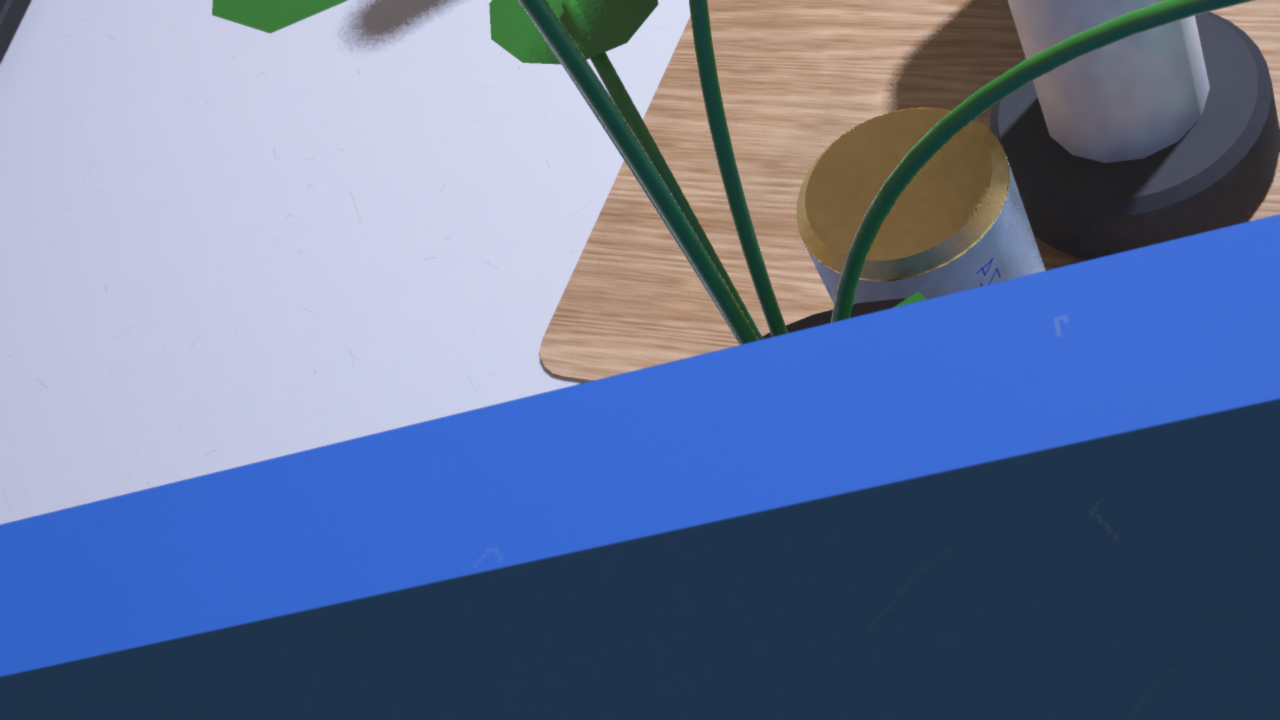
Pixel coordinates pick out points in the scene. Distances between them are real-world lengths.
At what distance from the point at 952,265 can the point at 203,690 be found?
39.3 cm

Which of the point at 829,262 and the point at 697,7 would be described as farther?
the point at 829,262

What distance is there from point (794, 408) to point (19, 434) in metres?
0.73

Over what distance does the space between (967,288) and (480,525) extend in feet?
1.33

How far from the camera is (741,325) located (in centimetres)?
43.3

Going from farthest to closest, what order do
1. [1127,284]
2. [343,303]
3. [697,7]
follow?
[343,303] > [697,7] > [1127,284]

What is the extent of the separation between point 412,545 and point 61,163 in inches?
31.91

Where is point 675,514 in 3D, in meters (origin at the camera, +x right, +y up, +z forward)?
(0.003, -0.015, 0.189)

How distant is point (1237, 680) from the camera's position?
21.5 cm

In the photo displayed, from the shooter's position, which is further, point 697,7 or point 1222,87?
point 1222,87

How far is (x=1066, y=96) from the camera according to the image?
2.160 ft

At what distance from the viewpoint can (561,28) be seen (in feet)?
1.14

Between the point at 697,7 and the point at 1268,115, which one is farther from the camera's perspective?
the point at 1268,115

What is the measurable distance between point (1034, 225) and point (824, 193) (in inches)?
5.28

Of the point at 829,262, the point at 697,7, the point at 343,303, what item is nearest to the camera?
the point at 697,7

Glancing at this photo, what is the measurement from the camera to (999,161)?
58.4 centimetres

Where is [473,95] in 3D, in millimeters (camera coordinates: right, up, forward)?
(-74, 118, 875)

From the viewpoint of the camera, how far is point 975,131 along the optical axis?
592mm

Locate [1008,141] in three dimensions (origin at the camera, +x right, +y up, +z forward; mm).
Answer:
(131, 78, 700)

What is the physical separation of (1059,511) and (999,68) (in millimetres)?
605

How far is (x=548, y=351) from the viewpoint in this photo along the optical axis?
2.528 feet

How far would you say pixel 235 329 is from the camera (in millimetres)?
846

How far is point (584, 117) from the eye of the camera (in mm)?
841
